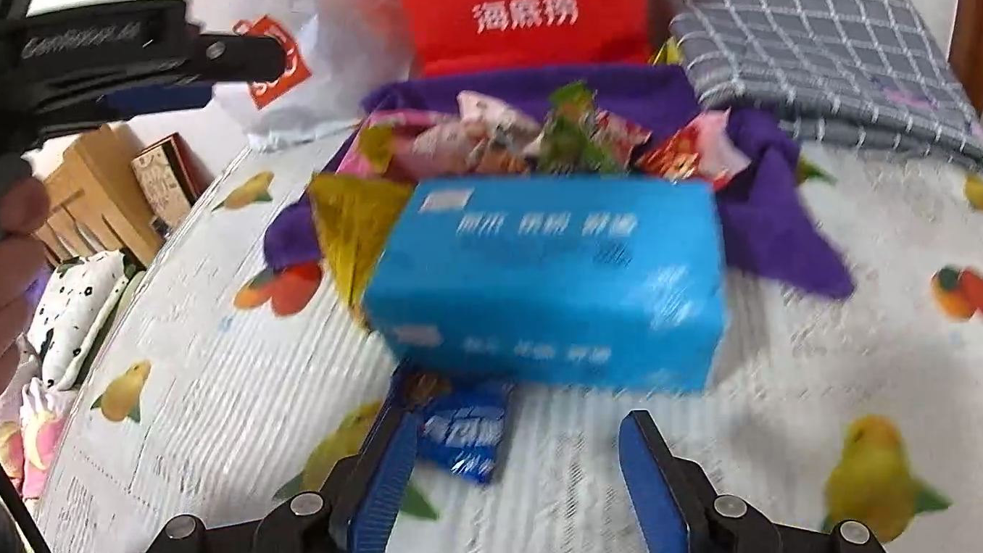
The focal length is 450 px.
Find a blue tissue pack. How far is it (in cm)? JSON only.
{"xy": [545, 280], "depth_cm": 17.4}
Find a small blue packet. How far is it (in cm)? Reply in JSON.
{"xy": [461, 414], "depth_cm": 19.0}
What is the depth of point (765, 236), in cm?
21.2
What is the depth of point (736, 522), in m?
0.069
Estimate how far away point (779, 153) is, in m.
0.241
